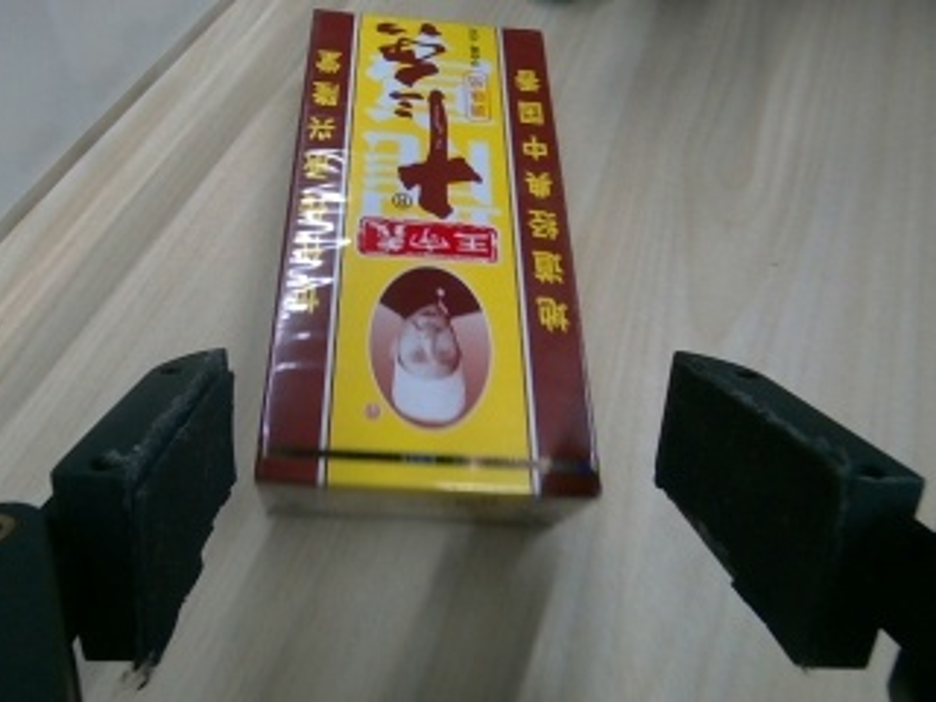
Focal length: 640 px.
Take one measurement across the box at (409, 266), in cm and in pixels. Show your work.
True size ~ 5.7 cm
Endpoints: (286, 256), (574, 281)
Size in the image = sqrt((574 - 286)**2 + (281 - 256)**2) = 289 px
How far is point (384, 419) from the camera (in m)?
0.109
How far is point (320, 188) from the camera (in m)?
0.131
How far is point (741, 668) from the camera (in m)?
0.119
